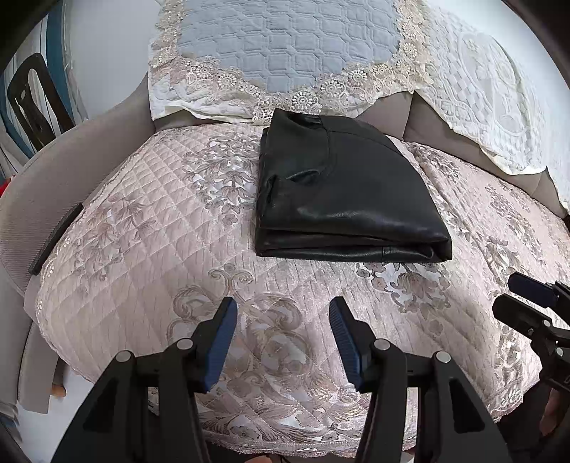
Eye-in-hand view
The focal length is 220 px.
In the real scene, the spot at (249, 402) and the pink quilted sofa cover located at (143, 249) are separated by one hundred eighty-seven millimetres, point to point.
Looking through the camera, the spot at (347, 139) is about two hundred fifty-four millimetres away.
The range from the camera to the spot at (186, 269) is one hundred ninety-six millimetres.
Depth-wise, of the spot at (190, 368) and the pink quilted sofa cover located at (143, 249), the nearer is the spot at (190, 368).
